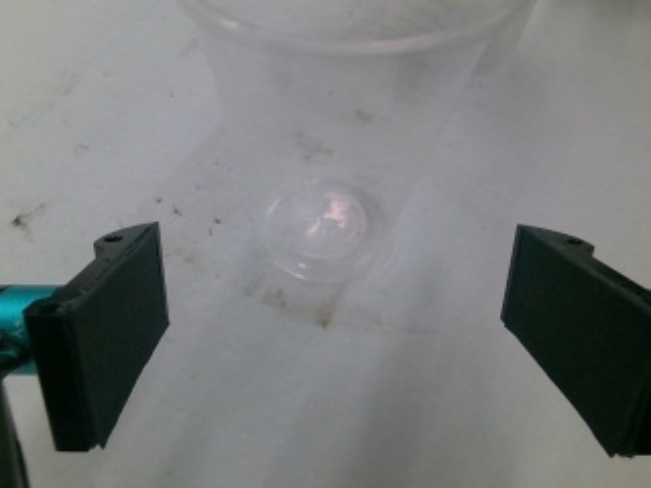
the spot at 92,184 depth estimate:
168 mm.
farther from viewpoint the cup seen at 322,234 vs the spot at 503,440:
The cup seen at 322,234.
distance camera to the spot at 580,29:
250 mm.
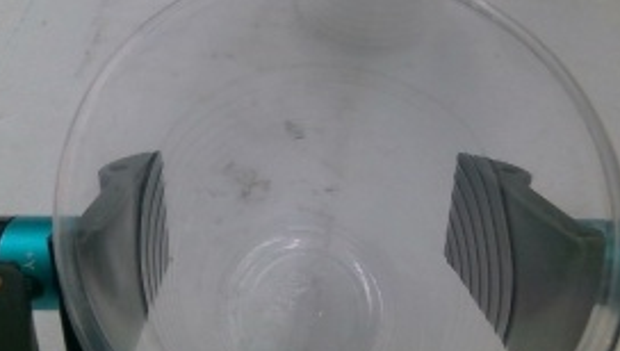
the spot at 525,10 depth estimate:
245 mm.
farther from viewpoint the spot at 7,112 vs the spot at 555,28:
The spot at 555,28.
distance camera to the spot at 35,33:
217 mm.
